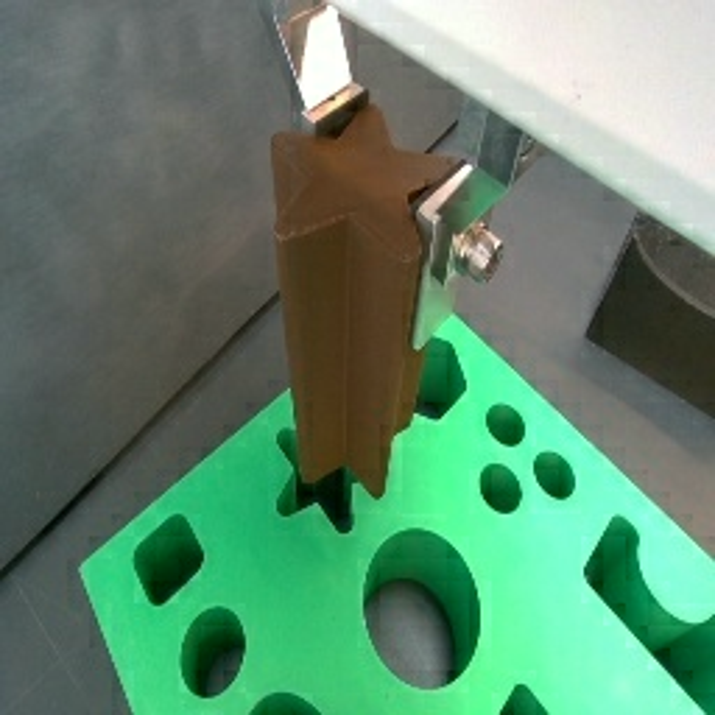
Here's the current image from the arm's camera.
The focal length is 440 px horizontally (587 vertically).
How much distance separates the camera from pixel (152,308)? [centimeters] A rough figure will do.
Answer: 29 centimeters
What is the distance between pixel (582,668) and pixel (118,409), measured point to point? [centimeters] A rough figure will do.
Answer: 27 centimeters
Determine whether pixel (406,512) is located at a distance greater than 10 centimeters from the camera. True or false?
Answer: True
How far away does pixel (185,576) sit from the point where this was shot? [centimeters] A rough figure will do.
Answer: 24 centimeters
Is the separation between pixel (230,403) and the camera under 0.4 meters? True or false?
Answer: True
